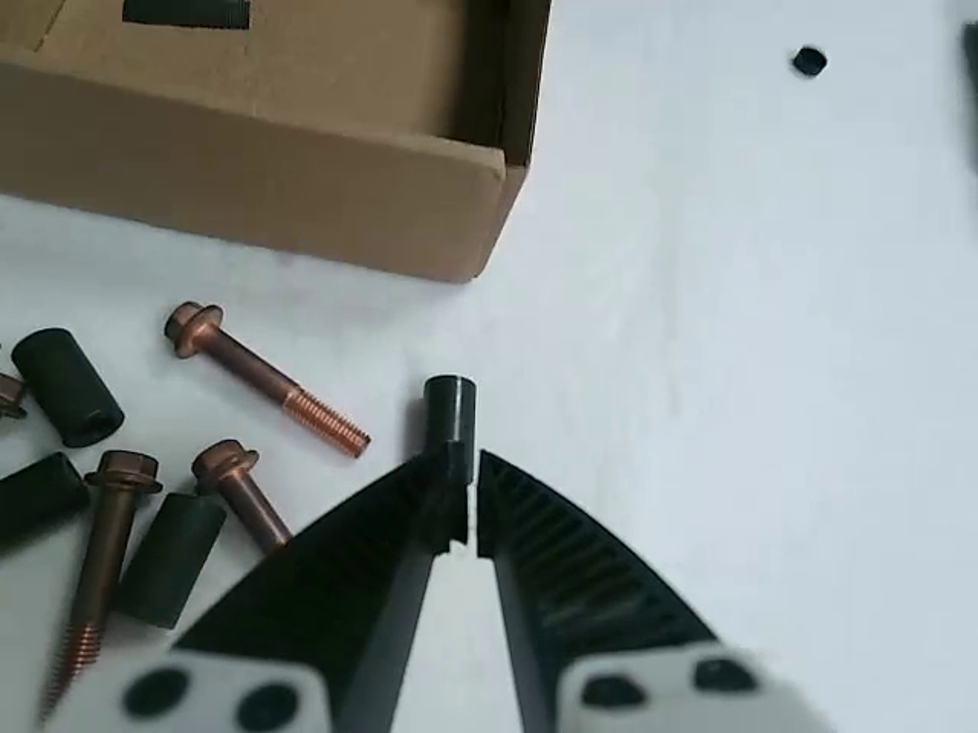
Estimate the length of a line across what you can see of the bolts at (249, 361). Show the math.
Actual size ≈ 6.7 cm
Edges: (172, 316), (356, 424)
Size in pixels = √((356 − 172)² + (424 − 316)²) = 213 px
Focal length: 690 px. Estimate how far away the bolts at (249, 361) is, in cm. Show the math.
Distance = focal length × actual size ÷ size in pixels = 690 × 6.7 ÷ 213 = 21.7 cm
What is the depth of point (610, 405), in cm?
25.6
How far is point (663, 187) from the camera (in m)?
0.312
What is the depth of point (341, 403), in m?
0.235
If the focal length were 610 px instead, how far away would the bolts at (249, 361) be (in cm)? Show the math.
Distance = focal length × actual size ÷ size in pixels = 610 × 6.7 ÷ 213 = 19.2 cm
